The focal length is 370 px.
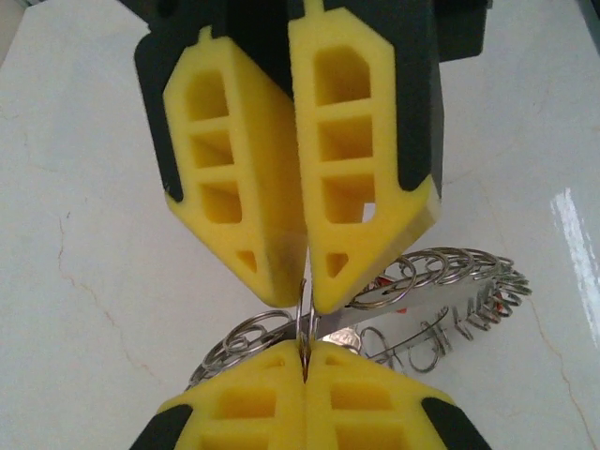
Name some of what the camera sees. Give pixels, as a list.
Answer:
- small split ring (307, 320)
- keyring (441, 304)

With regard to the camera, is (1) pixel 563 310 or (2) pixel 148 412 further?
(2) pixel 148 412

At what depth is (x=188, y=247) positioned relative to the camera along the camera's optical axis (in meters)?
0.31

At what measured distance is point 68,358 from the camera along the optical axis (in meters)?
0.31

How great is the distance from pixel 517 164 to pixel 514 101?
54mm

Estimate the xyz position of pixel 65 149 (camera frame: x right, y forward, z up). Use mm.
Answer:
(-273, 424, 87)

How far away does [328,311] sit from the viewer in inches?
3.27

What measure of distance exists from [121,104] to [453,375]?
42.7 cm

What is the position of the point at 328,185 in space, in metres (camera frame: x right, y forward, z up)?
(0.006, 0.078, 0.008)

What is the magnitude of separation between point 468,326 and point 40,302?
367 mm

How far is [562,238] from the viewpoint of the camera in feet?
0.74

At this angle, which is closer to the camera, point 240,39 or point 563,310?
point 240,39

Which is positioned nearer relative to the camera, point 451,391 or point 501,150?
point 451,391

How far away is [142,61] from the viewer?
0.09 meters

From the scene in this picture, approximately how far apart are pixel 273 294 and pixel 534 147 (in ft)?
0.80

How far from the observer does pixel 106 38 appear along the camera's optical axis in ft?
1.61

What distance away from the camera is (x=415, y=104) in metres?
0.07

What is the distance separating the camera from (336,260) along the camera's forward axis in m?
0.08
